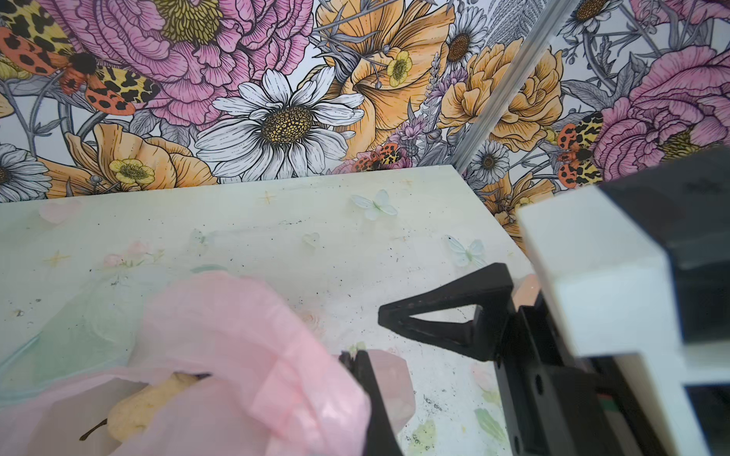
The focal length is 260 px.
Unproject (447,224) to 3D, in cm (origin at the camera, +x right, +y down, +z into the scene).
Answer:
(20.6, -0.9, 66.3)

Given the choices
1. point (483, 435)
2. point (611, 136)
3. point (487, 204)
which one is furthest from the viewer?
point (487, 204)

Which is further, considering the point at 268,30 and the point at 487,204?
the point at 487,204

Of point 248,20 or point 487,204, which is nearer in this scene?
point 248,20

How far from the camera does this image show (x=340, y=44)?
1.484 ft

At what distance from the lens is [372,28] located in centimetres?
45.7

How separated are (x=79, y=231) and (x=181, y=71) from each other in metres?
0.298

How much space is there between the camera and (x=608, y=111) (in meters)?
0.564

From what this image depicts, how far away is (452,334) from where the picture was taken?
0.597 feet

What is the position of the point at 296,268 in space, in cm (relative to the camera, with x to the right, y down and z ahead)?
(-12.8, 6.8, 47.8)

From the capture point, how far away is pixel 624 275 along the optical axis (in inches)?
2.46

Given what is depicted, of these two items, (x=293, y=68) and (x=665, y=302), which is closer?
(x=665, y=302)

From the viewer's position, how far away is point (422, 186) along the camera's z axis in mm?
733

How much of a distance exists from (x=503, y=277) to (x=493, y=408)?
1.269ft

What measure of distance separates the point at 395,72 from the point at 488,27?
9.04 inches

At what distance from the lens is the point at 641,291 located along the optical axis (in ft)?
0.208

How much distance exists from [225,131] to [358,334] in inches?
16.35

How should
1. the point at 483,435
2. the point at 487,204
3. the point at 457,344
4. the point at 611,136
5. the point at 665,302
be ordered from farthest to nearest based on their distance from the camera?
the point at 487,204 → the point at 611,136 → the point at 483,435 → the point at 457,344 → the point at 665,302

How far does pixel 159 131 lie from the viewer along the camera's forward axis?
0.421 m

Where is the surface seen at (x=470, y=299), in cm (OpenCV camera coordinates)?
(6.4, 4.1, 16.3)

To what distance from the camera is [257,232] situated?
505 mm

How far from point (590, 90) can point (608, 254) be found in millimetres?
735

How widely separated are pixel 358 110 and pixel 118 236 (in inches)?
19.48
